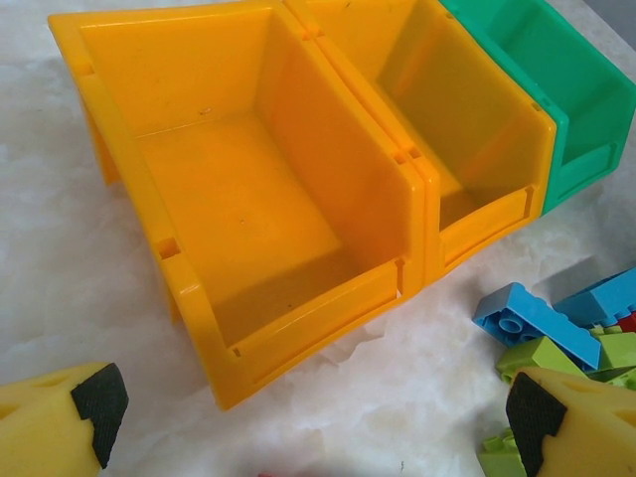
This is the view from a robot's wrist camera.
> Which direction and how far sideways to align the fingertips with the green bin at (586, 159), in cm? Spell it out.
Twenty-one centimetres right.
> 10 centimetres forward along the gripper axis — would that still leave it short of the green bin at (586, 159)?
Yes.
